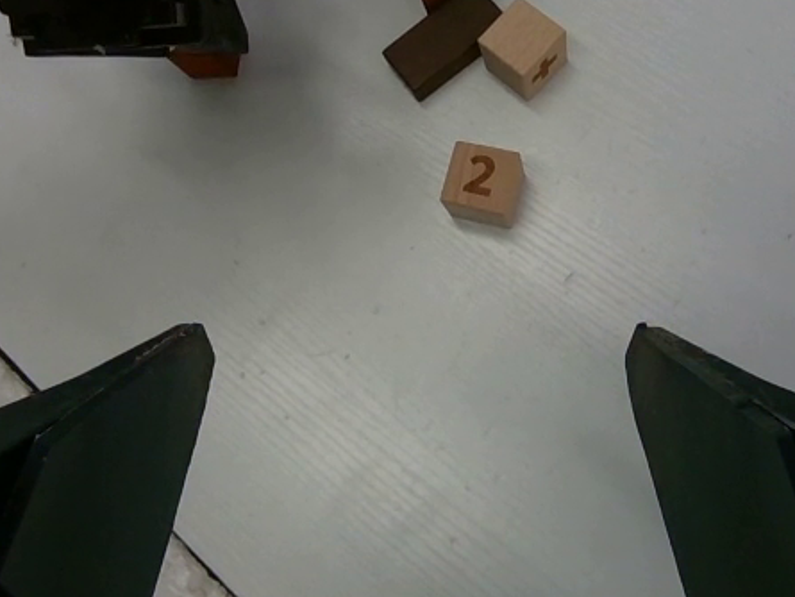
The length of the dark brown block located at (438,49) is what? 59 mm
